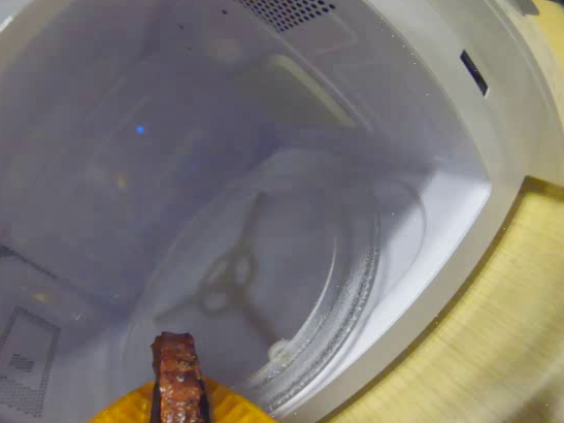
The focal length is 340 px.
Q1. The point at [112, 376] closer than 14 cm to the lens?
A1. No

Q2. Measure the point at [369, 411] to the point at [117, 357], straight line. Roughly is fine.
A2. Close to 18 cm.

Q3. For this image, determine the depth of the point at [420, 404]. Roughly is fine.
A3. Approximately 13 cm.

